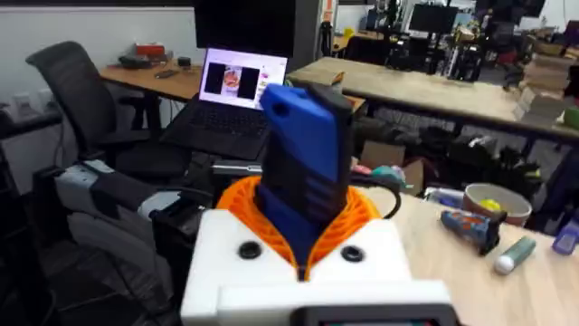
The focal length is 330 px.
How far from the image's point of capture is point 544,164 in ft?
9.894

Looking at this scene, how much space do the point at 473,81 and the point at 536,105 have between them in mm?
848

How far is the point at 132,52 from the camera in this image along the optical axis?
2.087m

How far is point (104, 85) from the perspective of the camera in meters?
1.741

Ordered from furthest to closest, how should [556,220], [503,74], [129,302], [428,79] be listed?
[503,74] > [428,79] > [556,220] > [129,302]

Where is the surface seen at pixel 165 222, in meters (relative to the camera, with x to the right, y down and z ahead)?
(-0.142, 0.072, 0.366)

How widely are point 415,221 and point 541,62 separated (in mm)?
1986

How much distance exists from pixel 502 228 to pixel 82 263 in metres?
1.871

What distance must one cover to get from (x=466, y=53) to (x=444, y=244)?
7.654 ft

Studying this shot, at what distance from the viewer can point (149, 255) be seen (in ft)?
1.375

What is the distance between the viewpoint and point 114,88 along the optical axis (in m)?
2.011

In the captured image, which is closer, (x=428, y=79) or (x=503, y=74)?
(x=428, y=79)

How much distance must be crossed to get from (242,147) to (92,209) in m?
0.565

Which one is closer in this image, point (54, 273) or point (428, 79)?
point (54, 273)

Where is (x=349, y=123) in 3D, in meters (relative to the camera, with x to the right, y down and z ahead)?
(0.027, -0.017, 0.161)

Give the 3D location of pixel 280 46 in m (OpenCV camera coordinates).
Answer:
(-0.070, -0.611, 1.821)

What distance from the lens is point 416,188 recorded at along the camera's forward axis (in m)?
0.985

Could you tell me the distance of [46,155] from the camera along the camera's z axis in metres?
1.927

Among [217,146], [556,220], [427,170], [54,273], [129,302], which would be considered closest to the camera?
[217,146]

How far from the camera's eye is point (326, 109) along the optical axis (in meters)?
0.155

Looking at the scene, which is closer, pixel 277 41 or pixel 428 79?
pixel 277 41

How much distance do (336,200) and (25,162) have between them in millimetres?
2264

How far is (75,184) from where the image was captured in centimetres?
43.4
